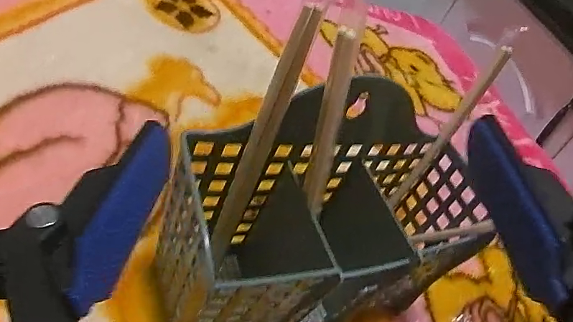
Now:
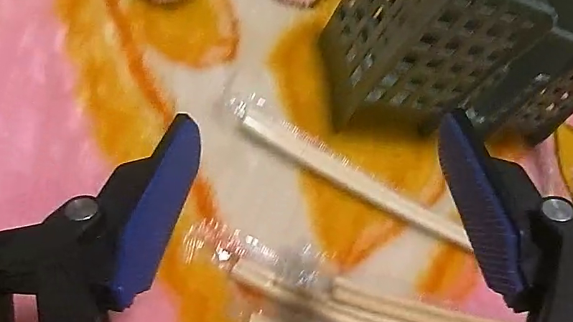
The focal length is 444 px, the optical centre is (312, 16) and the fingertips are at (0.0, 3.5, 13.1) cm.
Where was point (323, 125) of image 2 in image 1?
out of view
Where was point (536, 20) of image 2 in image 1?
[321, 279]
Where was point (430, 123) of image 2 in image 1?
out of view
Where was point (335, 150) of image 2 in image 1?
out of view
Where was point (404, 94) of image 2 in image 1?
out of view
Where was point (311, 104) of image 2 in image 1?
out of view
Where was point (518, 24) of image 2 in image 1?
[302, 285]
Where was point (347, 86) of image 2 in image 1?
out of view
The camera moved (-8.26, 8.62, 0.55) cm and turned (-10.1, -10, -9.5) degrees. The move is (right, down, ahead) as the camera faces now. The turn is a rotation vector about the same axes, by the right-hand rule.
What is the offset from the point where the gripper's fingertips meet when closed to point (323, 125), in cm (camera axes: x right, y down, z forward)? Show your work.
In image 1: out of view, so can't triangulate
Depth by eye ≈ 22.1 cm
Right of the camera = (x - centre x) · depth / focal length = (323 - 312) · 22.1 / 444 = 0.5 cm
Down from the camera = (y - centre y) · depth / focal length = (125 - 16) · 22.1 / 444 = 5.4 cm
From the fingertips = (right, down, depth) - fingertips = (0.5, 5.4, 22.1) - (0.0, 3.5, 13.1) = (0.5, 1.9, 9.0) cm
Is that point where the fingertips would close? no
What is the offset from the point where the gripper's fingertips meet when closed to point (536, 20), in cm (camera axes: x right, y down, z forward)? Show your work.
In image 1: (321, 279)
Lens distortion: too large to triangulate
Depth by eye ≈ 18.5 cm
Right of the camera ≈ 10.3 cm
Down from the camera ≈ 0.2 cm
From the fingertips = (right, down, depth) - fingertips = (10.3, 0.2, 18.5) - (0.0, 3.5, 13.1) = (10.3, -3.3, 5.4) cm
Is that point where the fingertips would close? no
